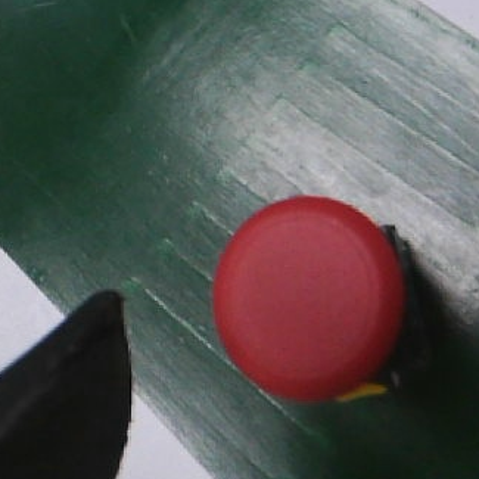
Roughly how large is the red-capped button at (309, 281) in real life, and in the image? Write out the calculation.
True size ≈ 3.7 cm
Endpoints: (309, 196), (309, 400)
Apparent size = 400 − 196 = 204 px
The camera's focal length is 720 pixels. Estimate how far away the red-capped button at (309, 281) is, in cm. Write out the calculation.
Depth = focal length × true size / apparent size = 720 × 3.7 / 204 = 13.1 cm
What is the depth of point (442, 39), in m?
0.22
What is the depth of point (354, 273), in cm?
13.1
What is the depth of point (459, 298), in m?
0.20
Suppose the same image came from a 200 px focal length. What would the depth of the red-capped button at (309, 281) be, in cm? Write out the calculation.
Depth = focal length × true size / apparent size = 200 × 3.7 / 204 = 3.6 cm
